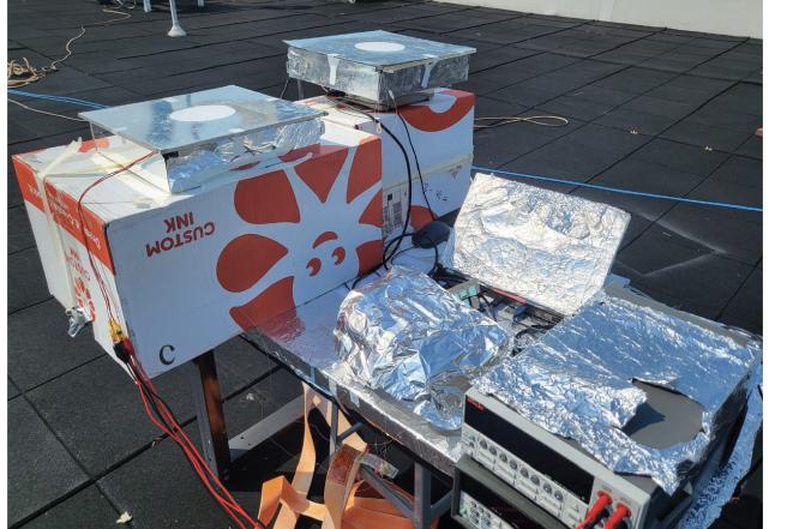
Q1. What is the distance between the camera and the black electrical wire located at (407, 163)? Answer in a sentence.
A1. The black electrical wire located at (407, 163) sits 54.8 inches from the camera.

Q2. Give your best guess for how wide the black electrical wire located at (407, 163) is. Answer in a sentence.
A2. The black electrical wire located at (407, 163) measures 0.2 inches across.

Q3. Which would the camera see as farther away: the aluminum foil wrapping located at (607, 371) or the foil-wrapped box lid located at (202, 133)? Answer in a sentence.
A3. Between the aluminum foil wrapping located at (607, 371) and the foil-wrapped box lid located at (202, 133), the more distant from the lens is the foil-wrapped box lid.

